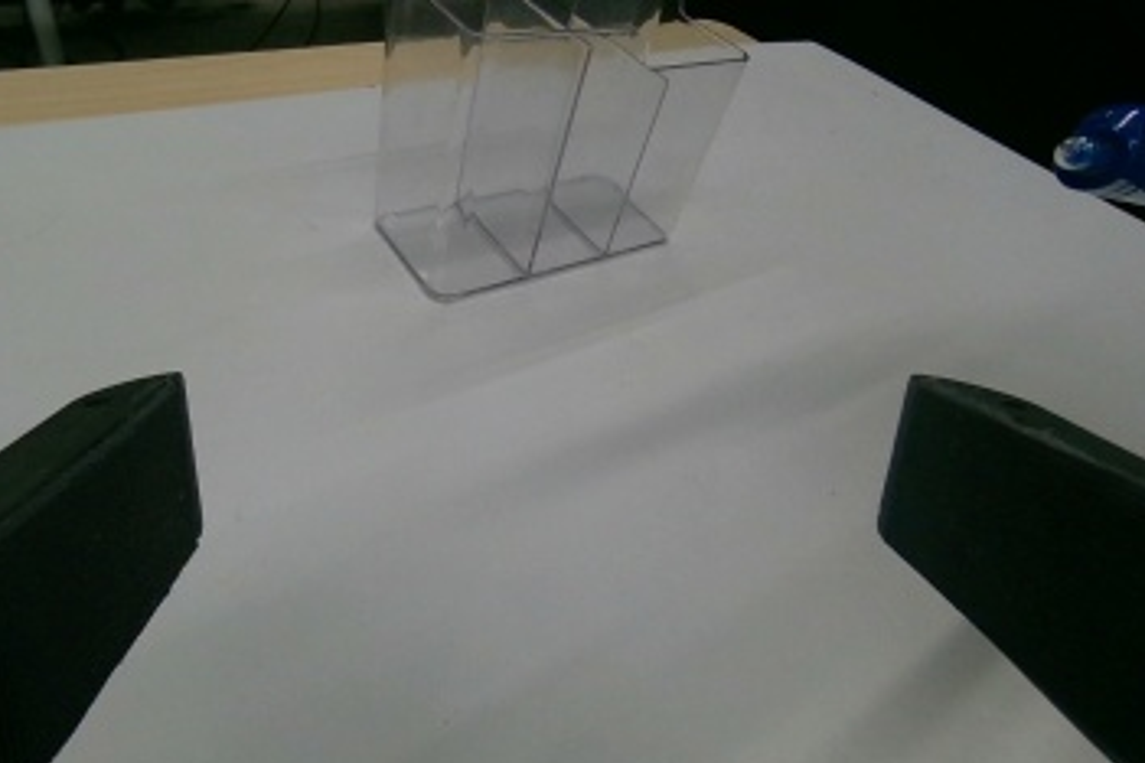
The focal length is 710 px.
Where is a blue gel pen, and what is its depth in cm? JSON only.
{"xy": [1120, 158], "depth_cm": 13.1}
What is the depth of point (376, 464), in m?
0.22
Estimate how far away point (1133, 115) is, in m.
0.13
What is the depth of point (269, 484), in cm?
20.8
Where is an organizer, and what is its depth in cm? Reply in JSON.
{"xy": [556, 96], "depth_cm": 23.0}
